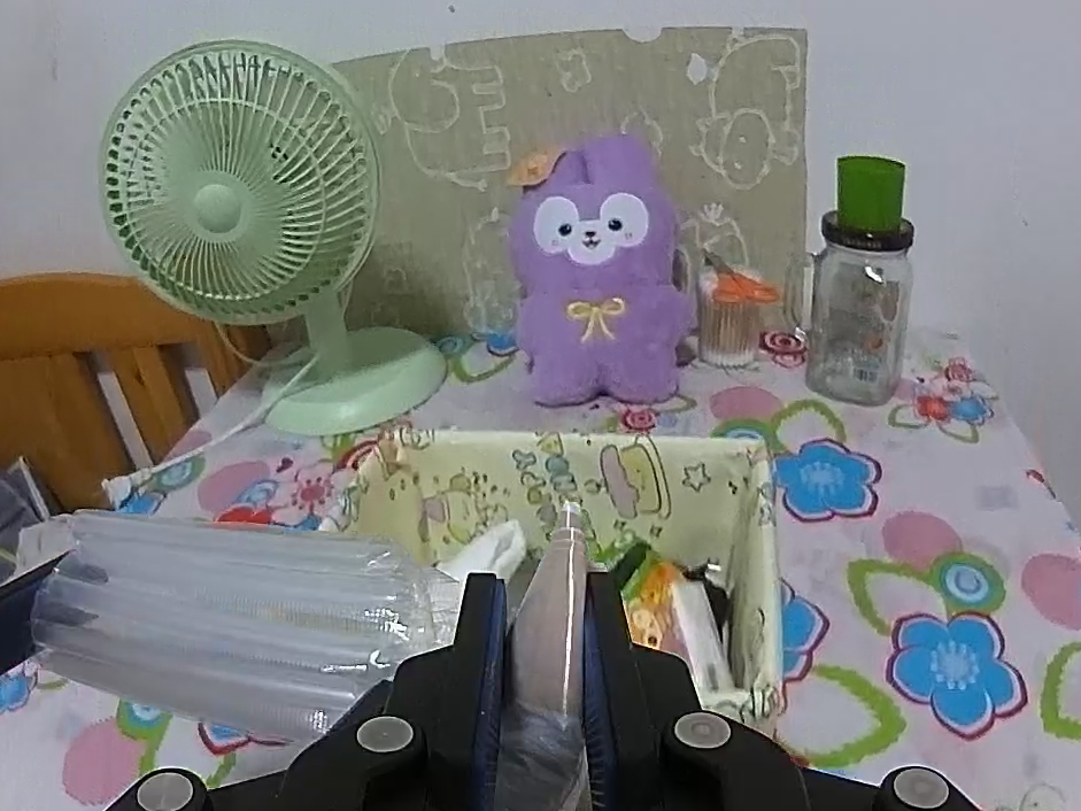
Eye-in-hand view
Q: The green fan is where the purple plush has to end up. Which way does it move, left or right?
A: left
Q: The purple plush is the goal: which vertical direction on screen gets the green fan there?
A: down
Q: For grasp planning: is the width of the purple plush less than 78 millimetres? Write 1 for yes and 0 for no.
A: 0
